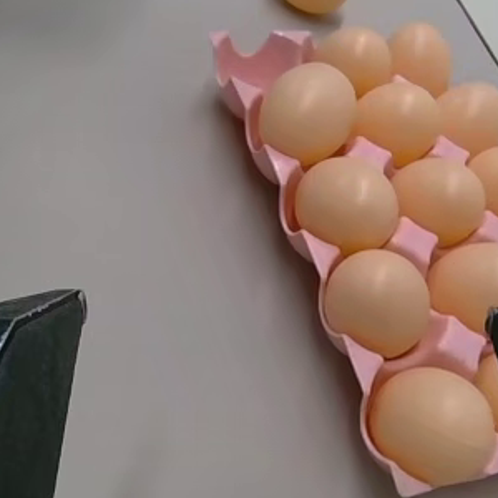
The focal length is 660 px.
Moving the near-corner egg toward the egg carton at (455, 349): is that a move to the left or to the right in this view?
Right.

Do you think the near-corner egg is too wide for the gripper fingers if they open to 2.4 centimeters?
Yes.

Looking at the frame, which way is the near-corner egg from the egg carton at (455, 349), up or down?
Up.

